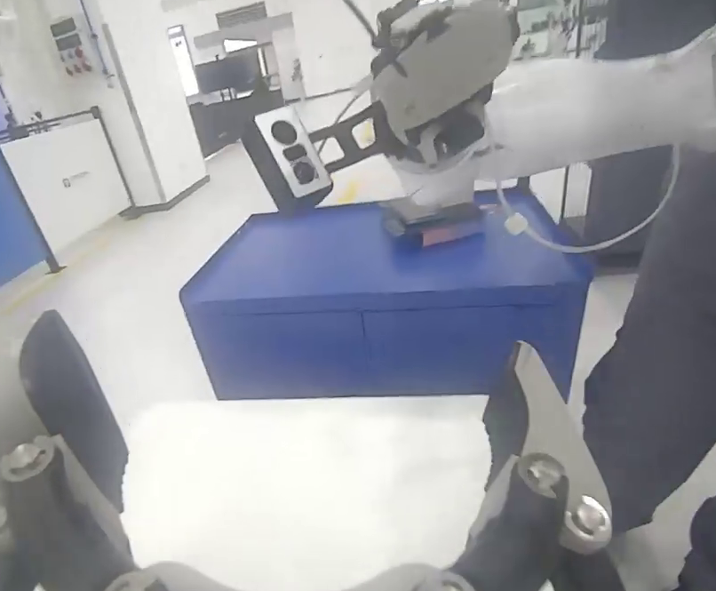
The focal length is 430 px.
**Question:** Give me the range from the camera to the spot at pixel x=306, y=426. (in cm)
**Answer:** ~61.0 cm

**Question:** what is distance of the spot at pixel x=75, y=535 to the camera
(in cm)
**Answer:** ~6.3 cm

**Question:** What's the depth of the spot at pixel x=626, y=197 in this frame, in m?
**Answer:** ~1.954 m

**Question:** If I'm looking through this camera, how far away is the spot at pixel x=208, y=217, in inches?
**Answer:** ~157.3 in

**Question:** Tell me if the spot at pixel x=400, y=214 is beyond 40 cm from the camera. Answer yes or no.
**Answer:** yes

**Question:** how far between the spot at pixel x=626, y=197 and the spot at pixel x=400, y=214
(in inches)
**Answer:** ~62.3 in

